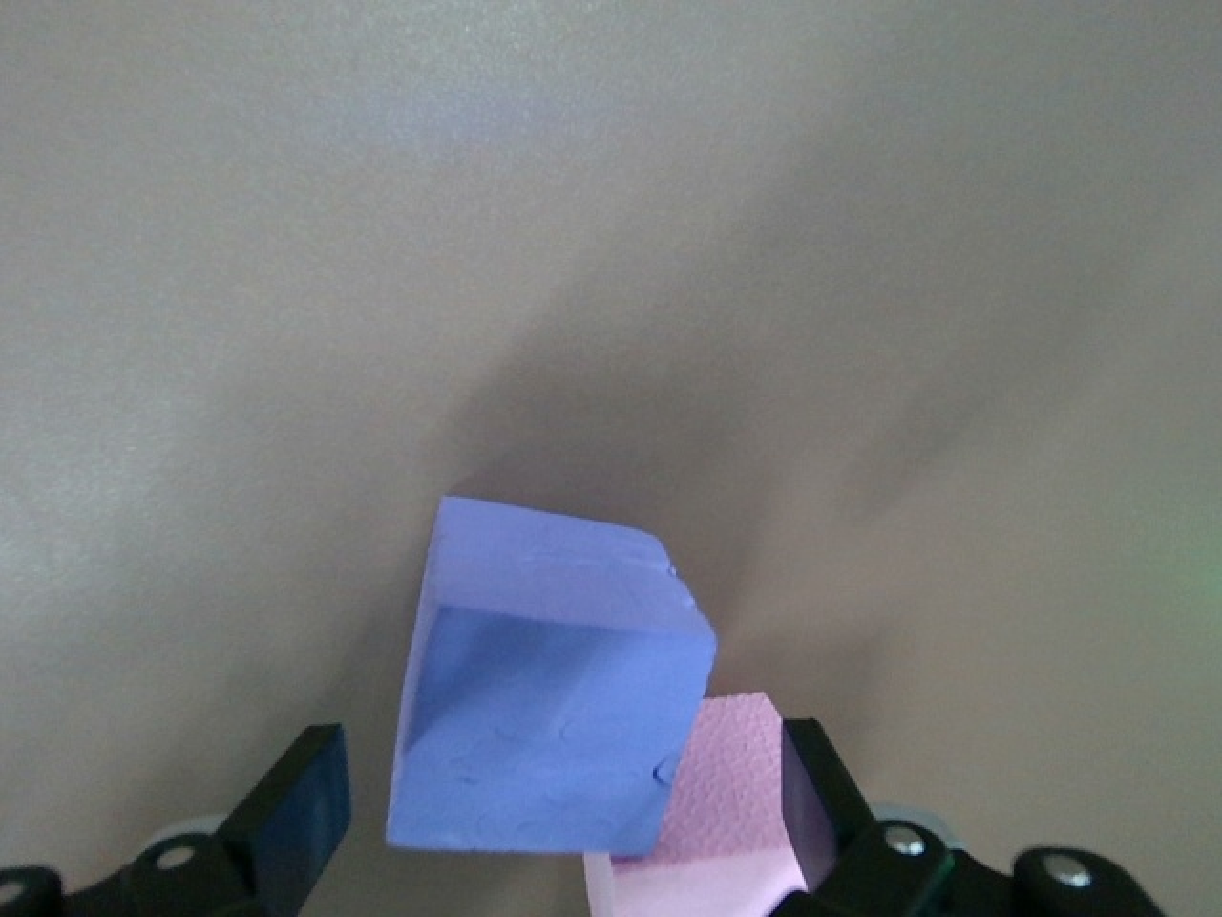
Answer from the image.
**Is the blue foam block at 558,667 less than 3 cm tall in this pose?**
no

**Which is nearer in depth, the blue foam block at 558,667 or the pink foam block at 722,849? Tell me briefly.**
The blue foam block.

